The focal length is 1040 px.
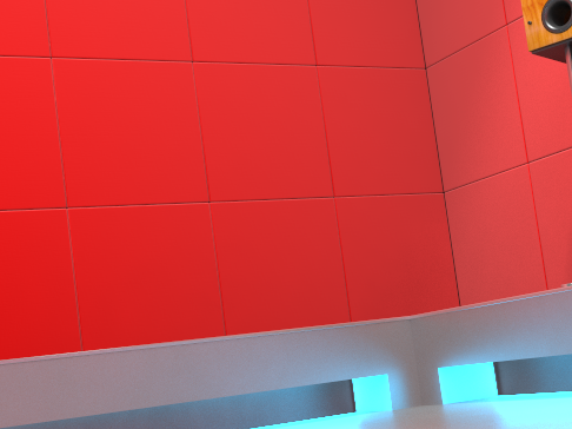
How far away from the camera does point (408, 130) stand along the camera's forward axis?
4.06 m

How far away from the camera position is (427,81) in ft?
13.6

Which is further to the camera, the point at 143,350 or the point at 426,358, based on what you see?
the point at 426,358

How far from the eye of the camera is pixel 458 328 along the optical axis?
274 centimetres

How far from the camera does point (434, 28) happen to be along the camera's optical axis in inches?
161

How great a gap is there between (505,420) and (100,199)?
1.84 meters

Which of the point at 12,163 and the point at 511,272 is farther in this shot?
the point at 511,272

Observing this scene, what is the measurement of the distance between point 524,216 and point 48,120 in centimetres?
166

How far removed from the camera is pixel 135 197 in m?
3.48

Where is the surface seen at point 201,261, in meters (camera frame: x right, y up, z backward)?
(-0.29, -0.16, -3.55)

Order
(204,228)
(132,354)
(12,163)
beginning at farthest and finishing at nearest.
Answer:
1. (204,228)
2. (12,163)
3. (132,354)

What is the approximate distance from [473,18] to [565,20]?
0.95 m

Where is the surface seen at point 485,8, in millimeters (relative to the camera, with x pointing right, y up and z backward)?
(725, 745, -3816)

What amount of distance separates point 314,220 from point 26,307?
1.09 m

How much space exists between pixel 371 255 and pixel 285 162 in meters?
0.48

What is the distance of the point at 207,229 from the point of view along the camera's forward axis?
3.58 meters

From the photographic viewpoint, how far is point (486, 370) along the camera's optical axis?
290 cm

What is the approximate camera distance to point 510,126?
3719mm

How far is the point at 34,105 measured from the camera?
11.1ft

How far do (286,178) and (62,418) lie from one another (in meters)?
1.55

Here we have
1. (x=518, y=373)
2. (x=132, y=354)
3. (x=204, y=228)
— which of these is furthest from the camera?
(x=204, y=228)

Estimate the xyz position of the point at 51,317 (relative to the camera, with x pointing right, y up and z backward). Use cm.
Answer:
(-74, -32, -328)

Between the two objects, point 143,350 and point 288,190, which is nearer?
point 143,350
